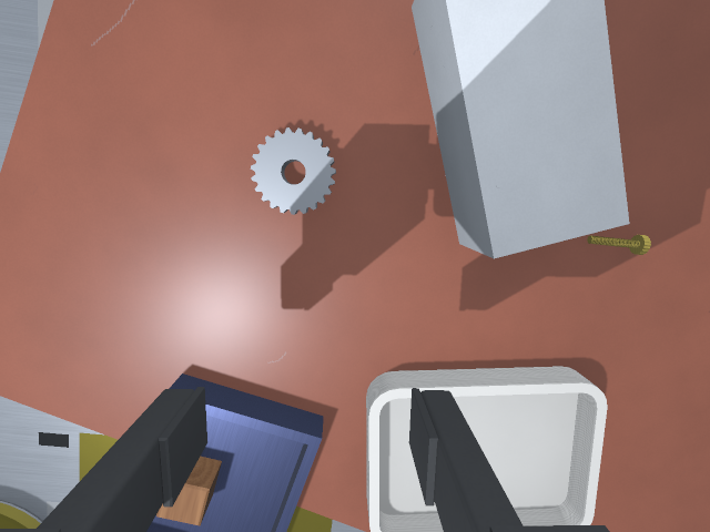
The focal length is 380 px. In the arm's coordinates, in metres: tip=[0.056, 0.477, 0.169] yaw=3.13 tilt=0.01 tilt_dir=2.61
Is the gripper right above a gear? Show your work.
Gear: pixel (276, 166)
Spot straight below the gripper: (320, 335)
Gap right in the image ~ -0.019 m
Gap up in the image ~ 0.081 m
Image right, in the arm's axes = (cos(yaw), sin(yaw)) = (cos(3.13), sin(3.13)) = (-1.000, 0.012)
Image up, in the arm's axes = (-sin(yaw), cos(yaw)) = (-0.012, -1.000)
Move = gap right * image right + gap up * image up = -0.019 * (-1.000, 0.012) + 0.081 * (-0.012, -1.000) = (0.018, -0.081) m
New position = tip + move = (0.056, 0.477) + (0.018, -0.081) = (0.074, 0.396) m
Length of the move = sqrt(0.018**2 + (-0.081)**2) = 0.083 m
Lined up (within 0.02 m)? 0.083 >= 0.02, so no
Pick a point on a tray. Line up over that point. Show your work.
Tray: pixel (252, 460)
Spot straight below the gripper: (320, 335)
Gap right in the image ~ -0.035 m
Gap up in the image ~ -0.068 m
Image right, in the arm's axes = (cos(yaw), sin(yaw)) = (cos(3.13), sin(3.13)) = (-1.000, 0.012)
Image up, in the arm's axes = (-sin(yaw), cos(yaw)) = (-0.012, -1.000)
Move = gap right * image right + gap up * image up = -0.035 * (-1.000, 0.012) + (-0.068) * (-0.012, -1.000) = (0.036, 0.068) m
New position = tip + move = (0.056, 0.477) + (0.036, 0.068) = (0.092, 0.545) m
Length of the move = sqrt(0.036**2 + 0.068**2) = 0.077 m
Lined up to begin with (within 0.02 m)? 0.077 >= 0.02, so no
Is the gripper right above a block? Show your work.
Block: pixel (194, 493)
Spot straight below the gripper: (320, 335)
Gap right in the image ~ -0.057 m
Gap up in the image ~ -0.070 m
Image right, in the arm's axes = (cos(yaw), sin(yaw)) = (cos(3.13), sin(3.13)) = (-1.000, 0.012)
Image up, in the arm's axes = (-sin(yaw), cos(yaw)) = (-0.012, -1.000)
Move = gap right * image right + gap up * image up = -0.057 * (-1.000, 0.012) + (-0.070) * (-0.012, -1.000) = (0.058, 0.069) m
New position = tip + move = (0.056, 0.477) + (0.058, 0.069) = (0.114, 0.546) m
Length of the move = sqrt(0.058**2 + 0.069**2) = 0.090 m
Lined up (within 0.02 m)? 0.090 >= 0.02, so no
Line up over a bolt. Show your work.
Bolt: pixel (634, 244)
Spot straight below the gripper: (320, 335)
Gap right in the image ~ 0.149 m
Gap up in the image ~ 0.049 m
Image right, in the arm's axes = (cos(yaw), sin(yaw)) = (cos(3.13), sin(3.13)) = (-1.000, 0.012)
Image up, in the arm's axes = (-sin(yaw), cos(yaw)) = (-0.012, -1.000)
Move = gap right * image right + gap up * image up = 0.149 * (-1.000, 0.012) + 0.049 * (-0.012, -1.000) = (-0.150, -0.047) m
New position = tip + move = (0.056, 0.477) + (-0.150, -0.047) = (-0.094, 0.430) m
Length of the move = sqrt((-0.150)**2 + (-0.047)**2) = 0.157 m
Lined up to begin with (within 0.02 m)? 0.157 >= 0.02, so no
